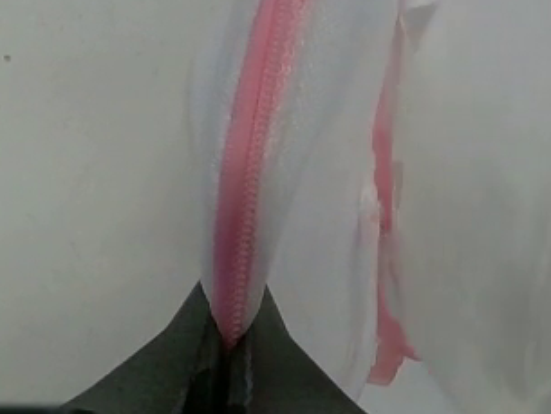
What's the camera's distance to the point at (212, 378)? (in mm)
roughly 91 mm
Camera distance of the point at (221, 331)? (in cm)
roughly 10.8 cm
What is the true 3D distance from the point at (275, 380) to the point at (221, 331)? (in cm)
roughly 2.1 cm
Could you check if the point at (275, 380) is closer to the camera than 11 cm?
yes
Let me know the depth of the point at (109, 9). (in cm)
roughly 34.2 cm
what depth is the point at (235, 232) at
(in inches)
roughly 4.4 in
